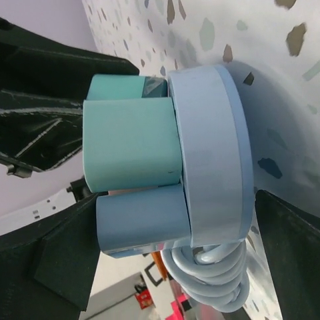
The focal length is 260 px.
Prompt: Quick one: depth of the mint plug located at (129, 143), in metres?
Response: 0.109 m

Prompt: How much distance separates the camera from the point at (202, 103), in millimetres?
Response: 106 mm

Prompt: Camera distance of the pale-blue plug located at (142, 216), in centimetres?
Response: 11.0 cm

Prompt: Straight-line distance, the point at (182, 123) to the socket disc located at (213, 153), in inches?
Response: 0.7 in

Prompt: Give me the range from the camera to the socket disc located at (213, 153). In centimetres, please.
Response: 9.9 cm

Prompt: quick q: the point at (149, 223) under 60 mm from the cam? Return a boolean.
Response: False

